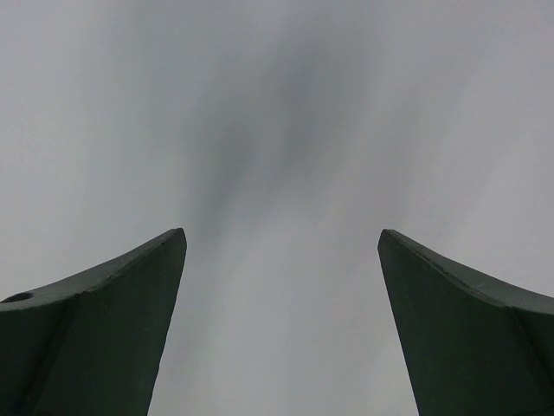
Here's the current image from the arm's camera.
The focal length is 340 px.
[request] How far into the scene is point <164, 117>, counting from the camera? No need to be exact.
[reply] About 0.21m
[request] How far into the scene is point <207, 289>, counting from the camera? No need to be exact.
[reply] About 0.24m
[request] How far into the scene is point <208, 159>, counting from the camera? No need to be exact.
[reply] About 0.22m
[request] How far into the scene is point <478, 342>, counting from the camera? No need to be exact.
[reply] About 0.08m
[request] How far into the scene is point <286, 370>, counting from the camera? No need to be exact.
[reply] About 0.27m
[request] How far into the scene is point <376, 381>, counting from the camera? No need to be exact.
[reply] About 0.28m
